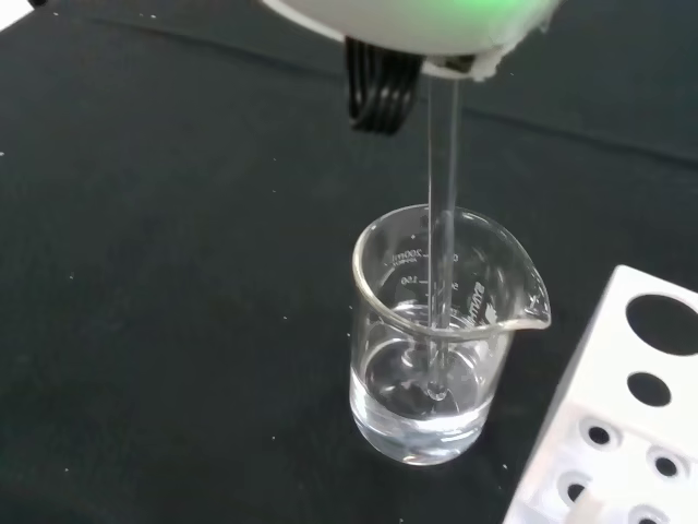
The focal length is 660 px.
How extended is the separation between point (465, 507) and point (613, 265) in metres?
0.175

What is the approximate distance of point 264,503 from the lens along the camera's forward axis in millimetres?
282

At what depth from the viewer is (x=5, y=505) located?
0.278 m

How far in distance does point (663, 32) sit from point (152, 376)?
1.674ft

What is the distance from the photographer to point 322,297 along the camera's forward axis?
0.361 m

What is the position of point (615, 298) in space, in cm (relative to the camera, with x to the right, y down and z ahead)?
(10.0, 1.4, 25.6)

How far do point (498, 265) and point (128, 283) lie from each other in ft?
0.666

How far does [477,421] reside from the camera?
287mm

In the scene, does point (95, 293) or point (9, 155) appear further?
point (9, 155)

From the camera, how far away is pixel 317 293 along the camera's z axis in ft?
1.189

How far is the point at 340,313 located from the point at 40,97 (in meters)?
0.286

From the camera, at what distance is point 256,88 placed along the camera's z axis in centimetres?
49.4

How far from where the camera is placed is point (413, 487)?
11.40 inches

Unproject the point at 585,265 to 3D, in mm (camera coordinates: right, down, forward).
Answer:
(133, 2, 384)

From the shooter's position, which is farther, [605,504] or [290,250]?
[290,250]

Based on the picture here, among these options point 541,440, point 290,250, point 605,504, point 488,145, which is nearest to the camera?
point 605,504

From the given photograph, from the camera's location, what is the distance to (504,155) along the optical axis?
45.2 centimetres

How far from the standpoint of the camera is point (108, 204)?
1.325 feet

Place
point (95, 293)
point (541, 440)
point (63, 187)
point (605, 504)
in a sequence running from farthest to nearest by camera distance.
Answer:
point (63, 187) → point (95, 293) → point (541, 440) → point (605, 504)

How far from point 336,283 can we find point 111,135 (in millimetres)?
198

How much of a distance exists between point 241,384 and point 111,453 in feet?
0.209

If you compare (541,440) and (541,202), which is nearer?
(541,440)

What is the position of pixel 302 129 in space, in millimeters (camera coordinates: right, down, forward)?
(-34, -93, 463)
